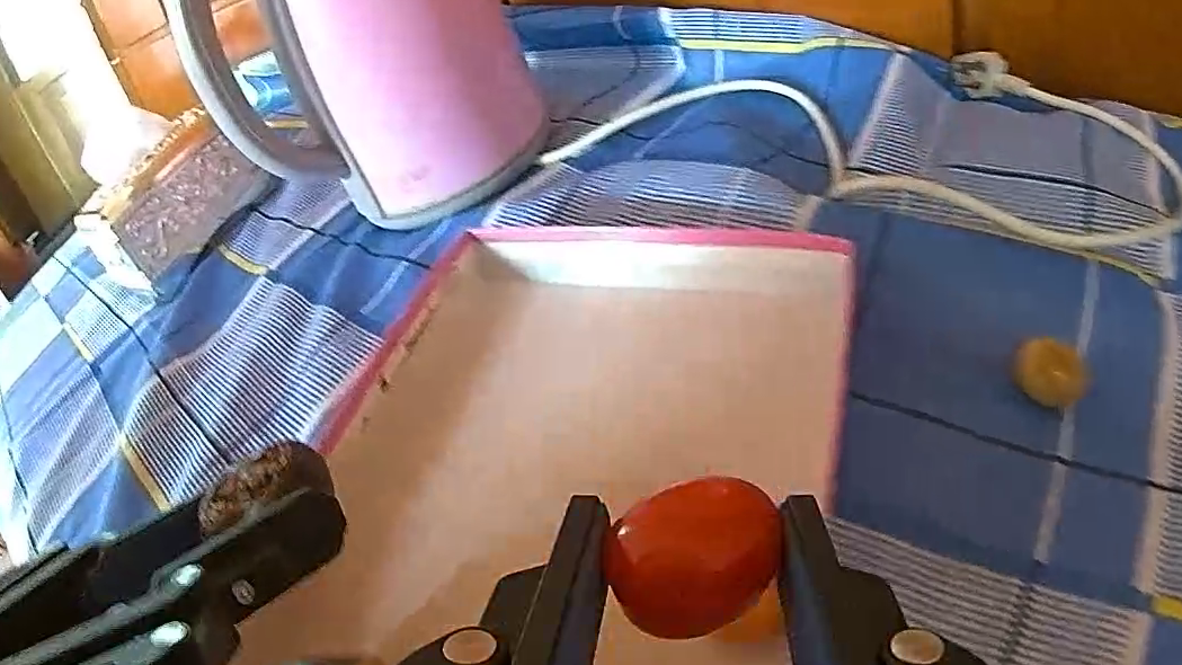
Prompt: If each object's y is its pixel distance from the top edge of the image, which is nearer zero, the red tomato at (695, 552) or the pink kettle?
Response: the pink kettle

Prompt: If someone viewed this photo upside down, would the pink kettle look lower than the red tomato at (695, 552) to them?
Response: yes

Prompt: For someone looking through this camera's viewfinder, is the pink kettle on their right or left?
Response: left

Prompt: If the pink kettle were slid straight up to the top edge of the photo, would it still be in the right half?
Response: no

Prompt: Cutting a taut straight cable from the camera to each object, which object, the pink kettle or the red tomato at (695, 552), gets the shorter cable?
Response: the red tomato

